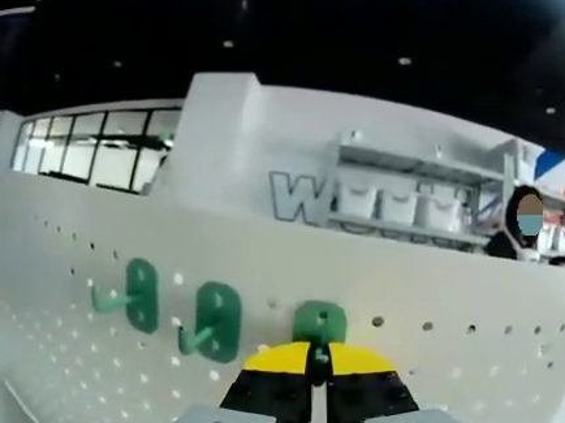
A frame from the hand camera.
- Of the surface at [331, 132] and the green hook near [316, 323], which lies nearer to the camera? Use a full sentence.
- Weighing the surface at [331, 132] against the green hook near [316, 323] for camera distance, the nearer is the green hook near [316, 323].
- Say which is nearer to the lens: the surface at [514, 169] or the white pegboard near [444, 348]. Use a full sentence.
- Between the surface at [514, 169] and the white pegboard near [444, 348], the one more in the foreground is the white pegboard near [444, 348].
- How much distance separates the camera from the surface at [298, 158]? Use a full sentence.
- The estimated depth of the surface at [298, 158] from the camera is 8.6 feet.
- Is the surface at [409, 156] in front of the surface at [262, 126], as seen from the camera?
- yes
